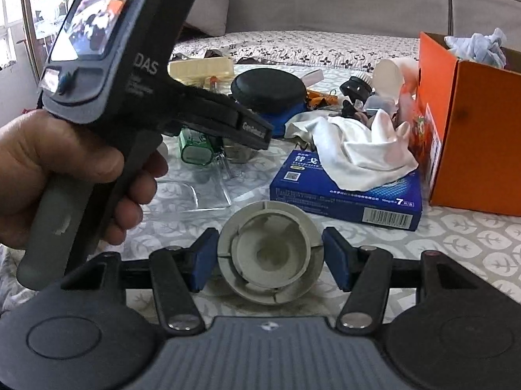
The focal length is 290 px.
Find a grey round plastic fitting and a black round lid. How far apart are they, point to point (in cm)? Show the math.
Grey round plastic fitting: at (270, 248), depth ≈ 11.2 cm
Black round lid: at (268, 91), depth ≈ 22.2 cm
Offset across the image ≈ 9.2 cm
Depth offset = 22.2 - 11.2 = 11.0 cm
Distance = √(offset across the image² + depth offset²) = √(9.2² + 11.0²) = 14.3 cm
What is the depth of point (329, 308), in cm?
10.5
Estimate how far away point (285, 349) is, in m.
0.048
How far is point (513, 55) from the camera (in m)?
0.195
